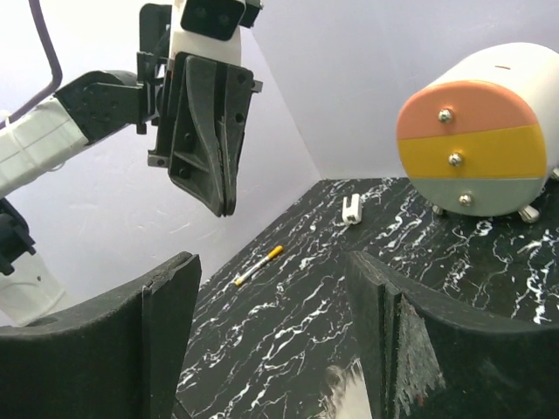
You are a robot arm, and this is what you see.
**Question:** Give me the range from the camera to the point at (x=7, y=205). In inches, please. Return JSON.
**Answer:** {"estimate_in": 16.9}

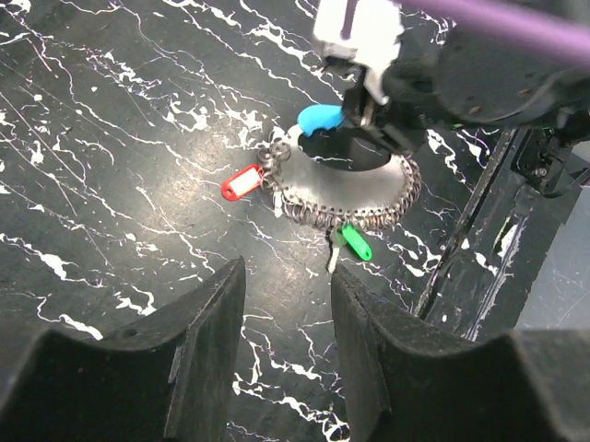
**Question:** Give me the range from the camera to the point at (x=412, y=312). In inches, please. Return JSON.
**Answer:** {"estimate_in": 16.4}

